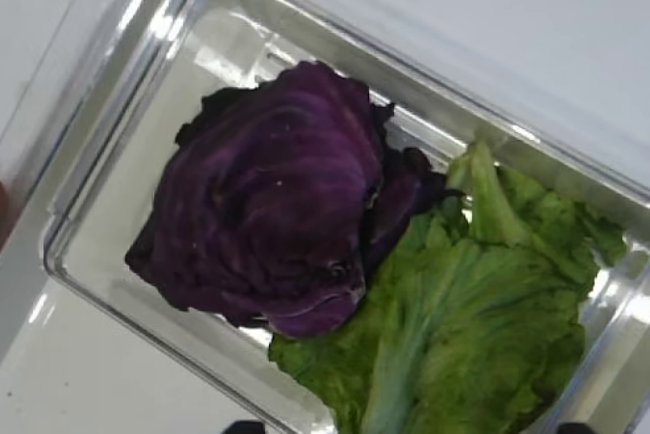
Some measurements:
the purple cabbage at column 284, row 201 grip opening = 99 mm
